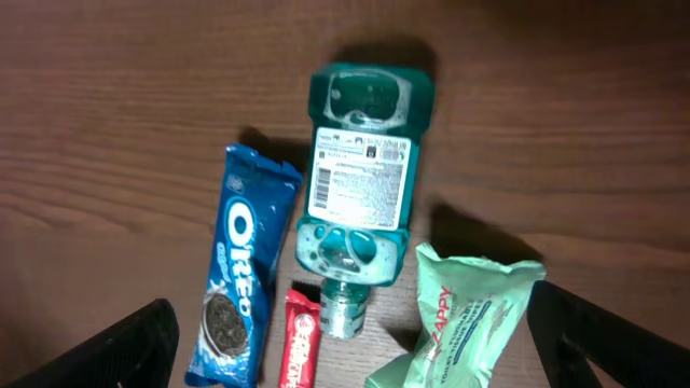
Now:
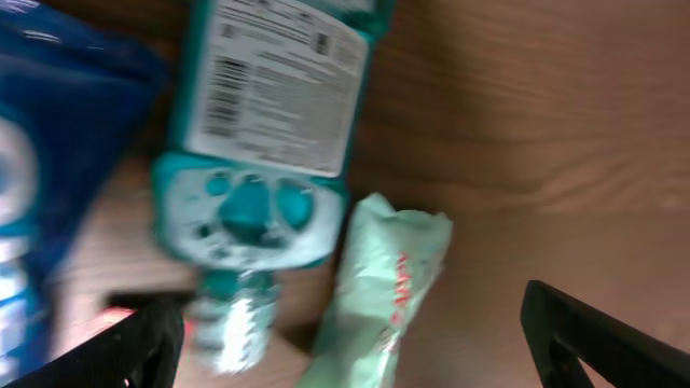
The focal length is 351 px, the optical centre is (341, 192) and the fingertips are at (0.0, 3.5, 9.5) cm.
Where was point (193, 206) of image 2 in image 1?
[308, 242]
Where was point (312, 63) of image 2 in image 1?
[366, 164]
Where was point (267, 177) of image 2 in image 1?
[345, 229]
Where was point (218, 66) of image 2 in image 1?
[318, 172]
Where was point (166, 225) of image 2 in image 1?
[297, 251]
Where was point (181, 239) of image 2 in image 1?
[304, 258]
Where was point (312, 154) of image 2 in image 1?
[372, 216]
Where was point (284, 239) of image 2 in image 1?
[356, 266]
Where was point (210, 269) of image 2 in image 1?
[325, 277]
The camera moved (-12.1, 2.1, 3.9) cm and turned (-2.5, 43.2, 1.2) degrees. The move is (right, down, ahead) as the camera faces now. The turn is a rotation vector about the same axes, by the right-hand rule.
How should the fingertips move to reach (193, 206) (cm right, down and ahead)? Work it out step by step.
Match in image 1: (308, 242)
Lens distortion: small
With the camera's turn undone = (308, 242) rotated by (2.5, -43.2, -1.2) degrees = (-53, 251)
Shift in x = -53 - 193 = -246 px
Pixels from centre = -53 - 341 = -394 px
Depth = (focal length * move right - pixels from centre * move ahead) / shift = (351 * (-12.1) - (-394) * 3.9) / (-246) = (-4247.1 - (-1536.6)) / (-246) = -2710.5 / (-246) = 11.0 cm
Right of the camera = (x - centre x) * depth / focal length = (193 - 341) * 11.0 / 351 = -4.6 cm
Down from the camera = (y - centre y) * depth / focal length = (206 - 192) * 11.0 / 351 = 0.4 cm
Offset = (right, down, depth) - fingertips = (-4.6, 0.4, 11.0) - (0.0, 3.5, 9.5) = (-4.6, -3.1, 1.5) cm
Is that point where the fingertips would close? no
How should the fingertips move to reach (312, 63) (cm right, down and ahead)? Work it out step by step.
Match in image 1: (366, 164)
Lens distortion: small
With the camera's turn undone = (366, 164) rotated by (2.5, -43.2, -1.2) degrees = (54, 140)
Shift in x = 54 - 312 = -258 px
Pixels from centre = 54 - 341 = -287 px
Depth = (focal length * move right - pixels from centre * move ahead) / shift = (351 * (-12.1) - (-287) * 3.9) / (-258) = (-4247.1 - (-1119.3)) / (-258) = -3127.8 / (-258) = 12.1 cm
Right of the camera = (x - centre x) * depth / focal length = (312 - 341) * 12.1 / 351 = -1.0 cm
Down from the camera = (y - centre y) * depth / focal length = (63 - 192) * 12.1 / 351 = -4.4 cm
Offset = (right, down, depth) - fingertips = (-1.0, -4.4, 12.1) - (0.0, 3.5, 9.5) = (-1.0, -7.9, 2.6) cm
Is that point where the fingertips would close? no
